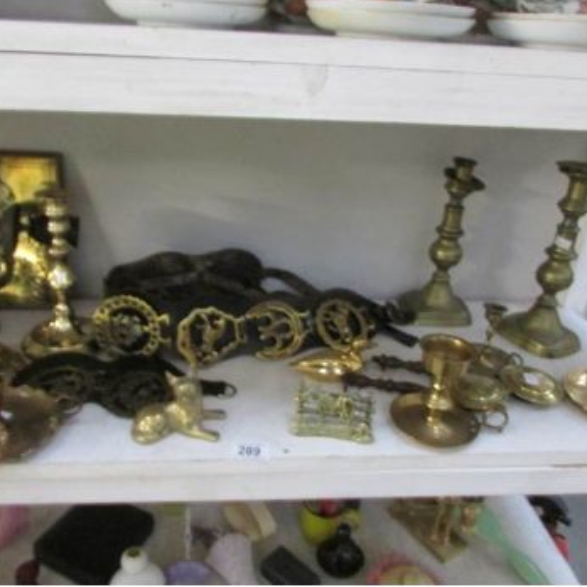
Question: farther from camera: the short brass candlestick located at (555, 272) or point (210, 484)?
Answer: That would be the short brass candlestick located at (555, 272).

Question: farther from camera: point (319, 64) or point (147, 208)?
Answer: That would be point (147, 208).

Question: What's the distance to point (410, 37) from the camera position, in metres?
Answer: Its depth is about 0.754 meters.

Question: Work out how far the short brass candlestick located at (555, 272) is from point (410, 37). In metres, please.
Answer: My estimate is 0.455 meters.

